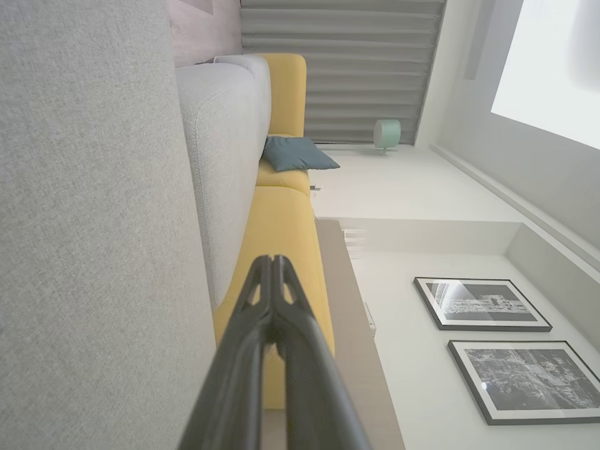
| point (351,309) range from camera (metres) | 1.38 |
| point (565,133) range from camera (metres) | 2.23 |
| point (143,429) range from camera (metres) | 0.25 |
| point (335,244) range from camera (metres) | 1.87 |
